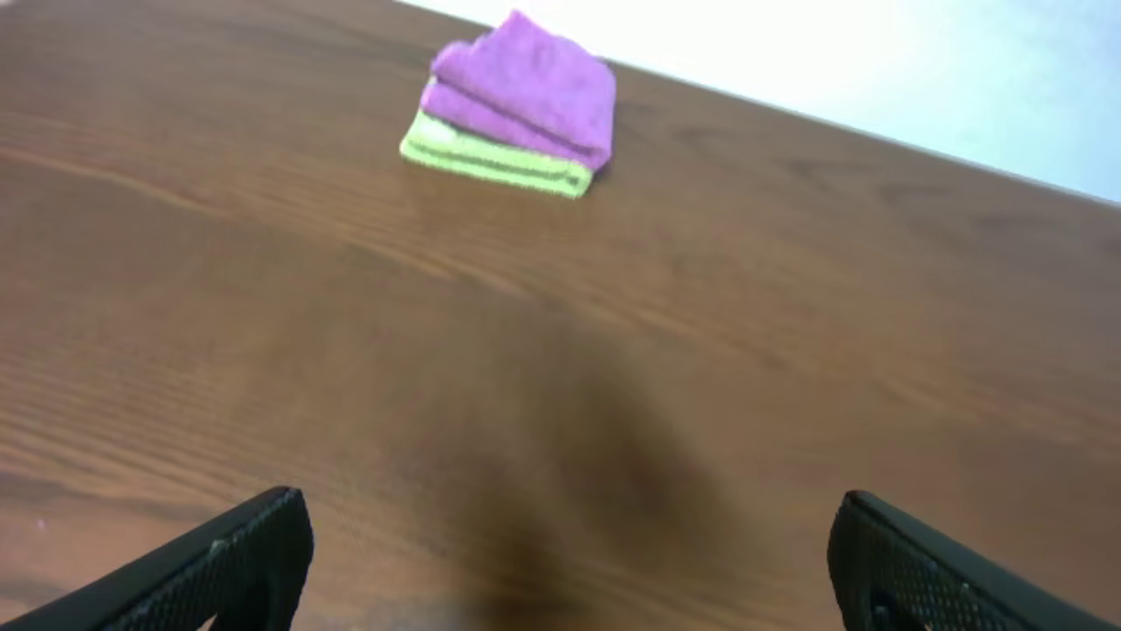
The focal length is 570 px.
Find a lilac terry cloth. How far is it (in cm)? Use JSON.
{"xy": [522, 88], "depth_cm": 42.8}
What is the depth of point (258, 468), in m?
0.294
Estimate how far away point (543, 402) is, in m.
0.348
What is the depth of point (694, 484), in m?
0.334
